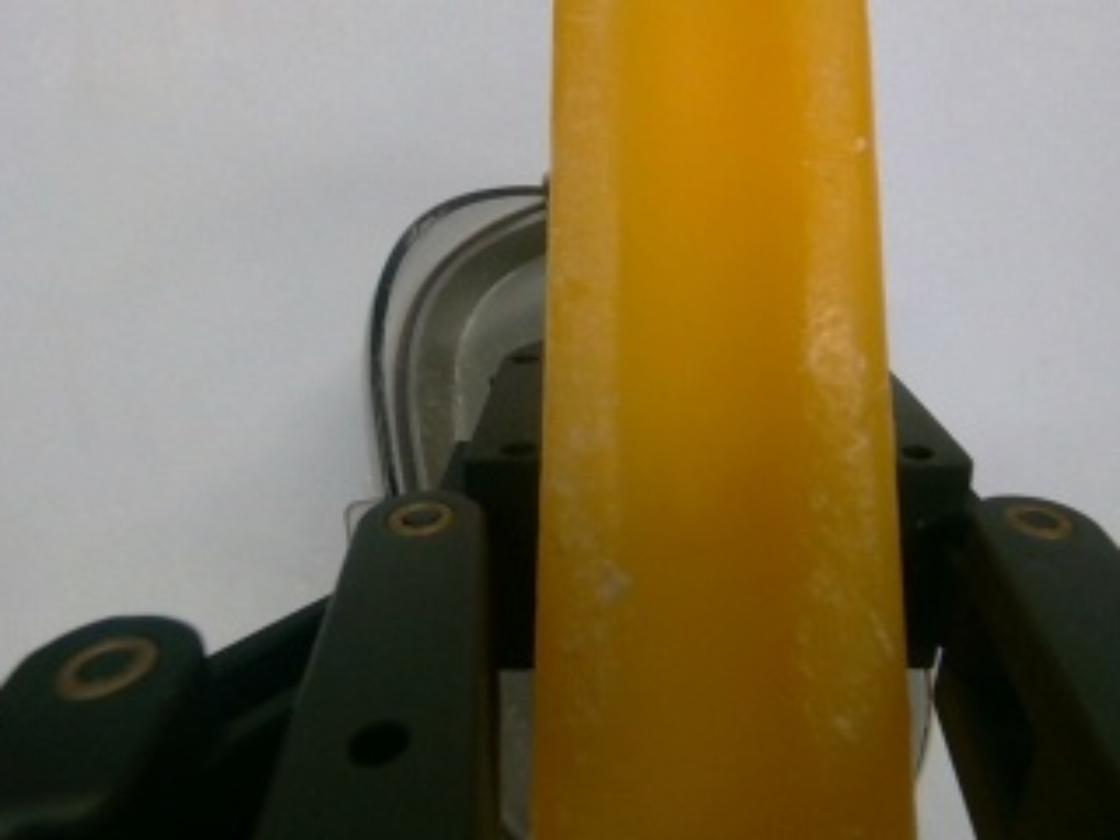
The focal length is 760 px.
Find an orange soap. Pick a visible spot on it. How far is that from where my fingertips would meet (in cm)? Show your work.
Where the fingertips would meet: pixel (670, 387), depth: about 10.8 cm
Orange soap: pixel (722, 708), depth: about 7.0 cm
Forward = object depth - fingertip depth = 7.0 - 10.8 = -3.8 cm
Right of the fingertips: about 0.3 cm
Down from the fingertips: about 3.1 cm
Straight-line distance = sqrt(forward^2 + right^2 + down^2) = sqrt((-3.8)^2 + 0.3^2 + 3.1^2) = 4.9 cm
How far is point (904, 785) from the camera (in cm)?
6.9
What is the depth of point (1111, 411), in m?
0.196
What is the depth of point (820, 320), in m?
0.075
